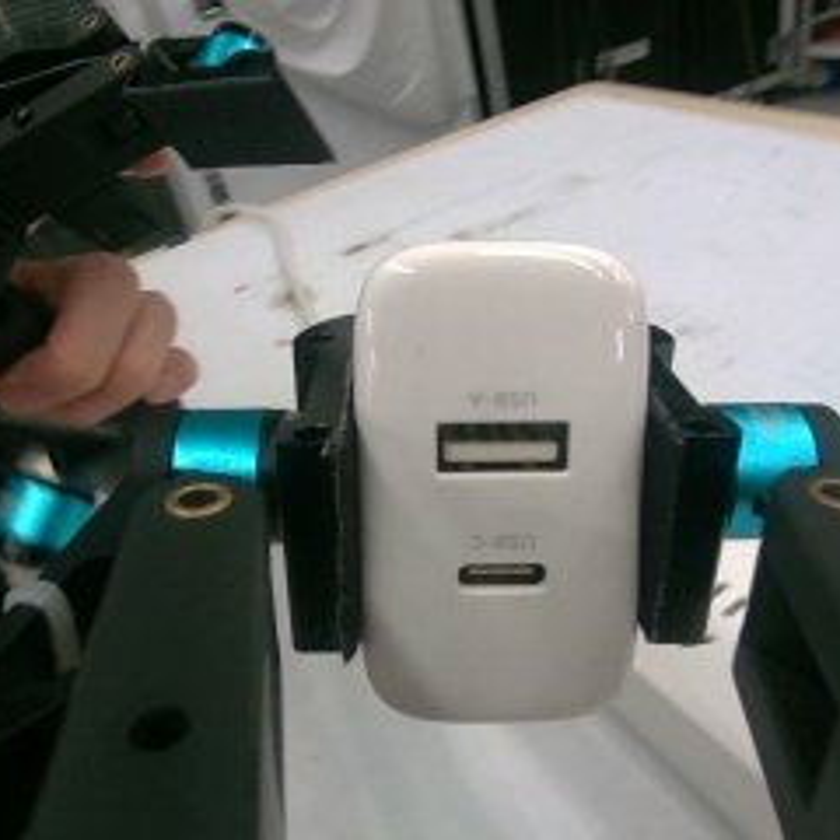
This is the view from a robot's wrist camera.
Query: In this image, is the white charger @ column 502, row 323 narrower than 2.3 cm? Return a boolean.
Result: false
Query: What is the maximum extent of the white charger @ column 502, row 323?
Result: I'd put the white charger @ column 502, row 323 at 5.8 cm.
